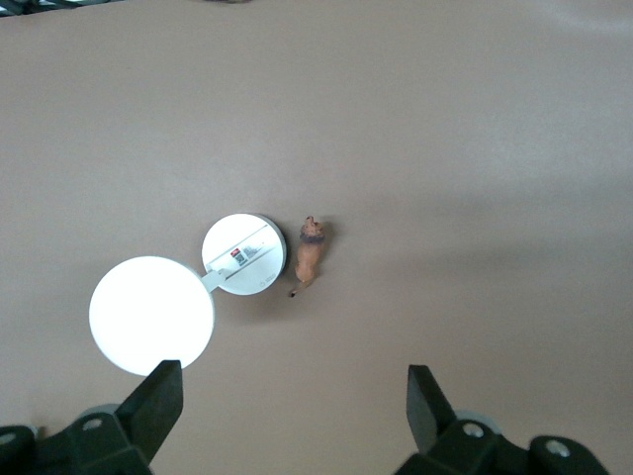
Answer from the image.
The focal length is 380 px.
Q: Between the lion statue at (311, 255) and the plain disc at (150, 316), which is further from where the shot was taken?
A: The lion statue
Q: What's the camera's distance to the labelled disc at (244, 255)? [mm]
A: Approximately 558 millimeters
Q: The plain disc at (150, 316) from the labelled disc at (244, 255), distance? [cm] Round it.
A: Approximately 21 centimeters
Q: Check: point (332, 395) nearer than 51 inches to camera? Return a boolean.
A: True
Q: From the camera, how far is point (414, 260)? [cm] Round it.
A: Approximately 57 centimeters
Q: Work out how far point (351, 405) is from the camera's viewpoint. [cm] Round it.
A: Approximately 60 centimeters
